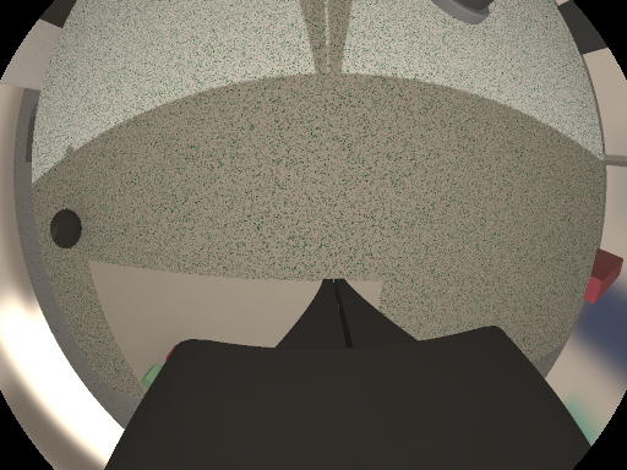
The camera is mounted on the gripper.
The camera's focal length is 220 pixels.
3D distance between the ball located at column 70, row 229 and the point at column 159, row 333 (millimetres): 169
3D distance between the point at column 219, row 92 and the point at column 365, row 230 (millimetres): 167
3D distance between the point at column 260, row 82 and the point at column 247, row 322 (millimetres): 212
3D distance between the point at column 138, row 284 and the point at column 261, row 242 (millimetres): 159
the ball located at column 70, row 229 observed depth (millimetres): 137
